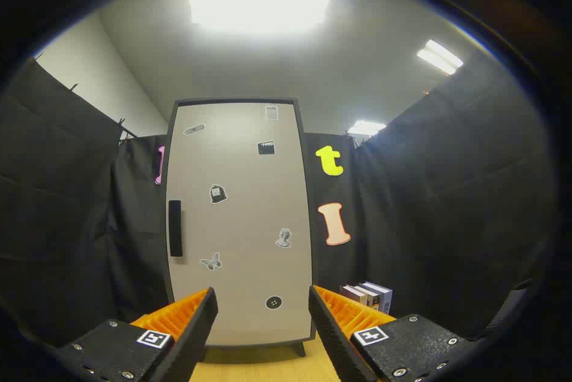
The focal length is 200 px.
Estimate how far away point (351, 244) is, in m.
1.27
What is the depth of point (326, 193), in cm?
135.9
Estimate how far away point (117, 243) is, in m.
1.03
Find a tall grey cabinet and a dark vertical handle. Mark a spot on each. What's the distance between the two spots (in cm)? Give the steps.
Tall grey cabinet: pixel (239, 222), depth ≈ 45.2 cm
Dark vertical handle: pixel (175, 227), depth ≈ 41.6 cm
Offset across the image ≈ 14.5 cm
Depth offset = 45.2 − 41.6 = 3.6 cm
Distance = √(offset across the image² + depth offset²) = √(14.5² + 3.6²) = 14.9 cm
